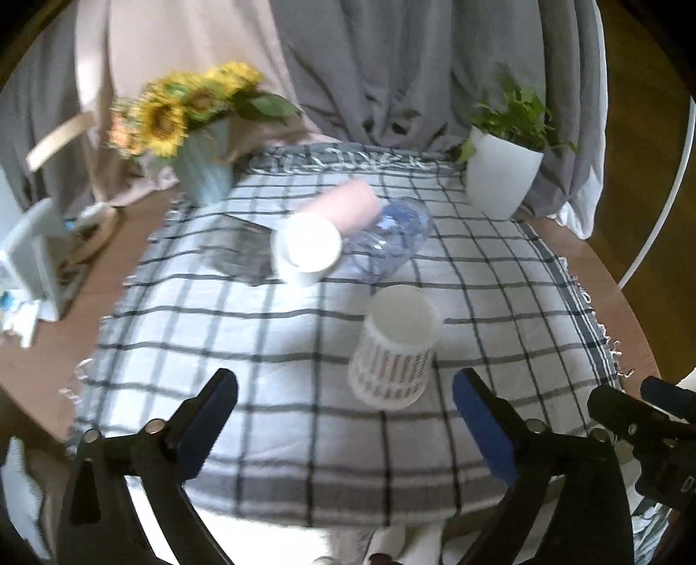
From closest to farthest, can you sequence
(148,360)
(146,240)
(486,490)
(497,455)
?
1. (497,455)
2. (486,490)
3. (148,360)
4. (146,240)

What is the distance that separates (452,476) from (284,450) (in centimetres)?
14.3

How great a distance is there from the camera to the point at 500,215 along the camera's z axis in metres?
0.42

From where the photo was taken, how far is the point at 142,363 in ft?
0.76

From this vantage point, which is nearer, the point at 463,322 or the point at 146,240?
the point at 463,322

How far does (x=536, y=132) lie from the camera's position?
293mm

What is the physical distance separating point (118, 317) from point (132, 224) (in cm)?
29.6

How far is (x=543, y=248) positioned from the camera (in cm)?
36.3

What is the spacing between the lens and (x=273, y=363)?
0.24m

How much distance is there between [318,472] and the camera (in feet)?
0.59

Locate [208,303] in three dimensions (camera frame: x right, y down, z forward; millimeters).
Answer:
(-162, 10, 289)

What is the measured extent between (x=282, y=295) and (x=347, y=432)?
0.546 feet

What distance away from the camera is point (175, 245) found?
1.187 feet

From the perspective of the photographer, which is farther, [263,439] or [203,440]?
[263,439]

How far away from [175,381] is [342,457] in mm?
179

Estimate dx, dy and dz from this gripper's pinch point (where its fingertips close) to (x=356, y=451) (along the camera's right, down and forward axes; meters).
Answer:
(0.010, 0.093, 0.060)

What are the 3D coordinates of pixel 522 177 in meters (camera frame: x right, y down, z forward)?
(0.300, -0.200, 0.346)

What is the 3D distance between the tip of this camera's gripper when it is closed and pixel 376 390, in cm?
8.7

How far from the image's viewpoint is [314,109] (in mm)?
485

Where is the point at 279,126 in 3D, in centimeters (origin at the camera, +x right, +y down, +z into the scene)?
(-13.7, -35.6, 47.1)

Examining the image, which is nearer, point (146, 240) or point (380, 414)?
point (380, 414)

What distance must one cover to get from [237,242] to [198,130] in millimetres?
219

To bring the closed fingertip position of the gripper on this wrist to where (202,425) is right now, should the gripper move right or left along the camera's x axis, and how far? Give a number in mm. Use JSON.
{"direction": "left", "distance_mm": 47}

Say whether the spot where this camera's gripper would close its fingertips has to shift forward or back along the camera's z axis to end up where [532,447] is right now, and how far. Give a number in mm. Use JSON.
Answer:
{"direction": "back", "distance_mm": 77}

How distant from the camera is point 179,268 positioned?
1.068 feet

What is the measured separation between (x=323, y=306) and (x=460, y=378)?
0.20 metres

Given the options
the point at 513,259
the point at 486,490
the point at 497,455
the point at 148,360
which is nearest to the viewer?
the point at 497,455
